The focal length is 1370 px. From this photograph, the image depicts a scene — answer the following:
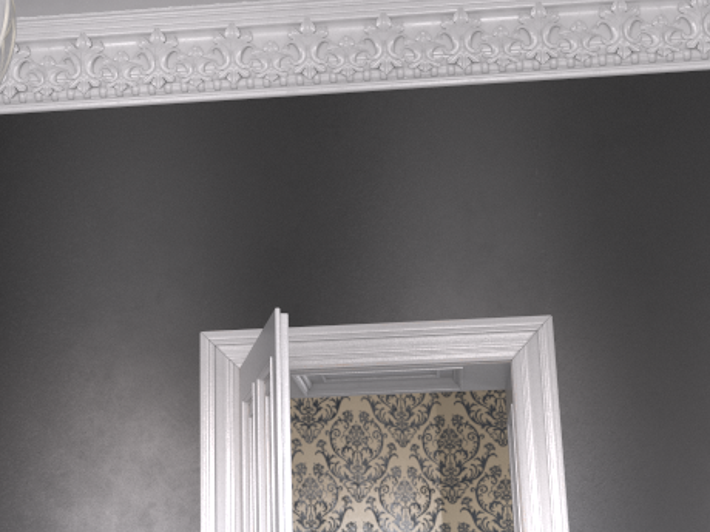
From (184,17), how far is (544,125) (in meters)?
1.57

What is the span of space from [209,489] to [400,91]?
70.7 inches

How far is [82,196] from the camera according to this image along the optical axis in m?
5.66

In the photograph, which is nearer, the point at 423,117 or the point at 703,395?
the point at 703,395

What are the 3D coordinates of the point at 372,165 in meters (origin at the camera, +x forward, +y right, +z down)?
(5.61, 0.07, -0.41)

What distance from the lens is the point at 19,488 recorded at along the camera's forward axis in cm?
538

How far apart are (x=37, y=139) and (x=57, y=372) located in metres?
1.01

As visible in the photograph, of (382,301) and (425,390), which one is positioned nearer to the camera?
(382,301)

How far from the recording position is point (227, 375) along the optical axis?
5420mm

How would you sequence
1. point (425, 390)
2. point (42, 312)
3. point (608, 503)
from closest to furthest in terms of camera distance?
point (608, 503), point (42, 312), point (425, 390)

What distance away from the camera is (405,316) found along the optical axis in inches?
214

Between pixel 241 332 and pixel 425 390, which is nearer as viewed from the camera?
pixel 241 332

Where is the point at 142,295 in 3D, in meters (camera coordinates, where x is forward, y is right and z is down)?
(5.54, -0.86, 0.12)

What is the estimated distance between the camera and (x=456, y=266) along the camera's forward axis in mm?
5473

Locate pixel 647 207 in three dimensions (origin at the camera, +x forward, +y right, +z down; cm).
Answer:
(548, 116, -24)

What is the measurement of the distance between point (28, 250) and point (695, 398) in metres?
2.73

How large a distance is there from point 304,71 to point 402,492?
8.90 m

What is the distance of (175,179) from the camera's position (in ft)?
18.6

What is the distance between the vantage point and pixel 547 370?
17.4 feet

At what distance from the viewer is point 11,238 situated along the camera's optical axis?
5.64m

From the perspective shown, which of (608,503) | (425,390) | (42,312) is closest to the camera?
(608,503)

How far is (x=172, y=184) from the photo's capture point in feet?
18.5

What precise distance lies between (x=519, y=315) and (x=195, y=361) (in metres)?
1.30
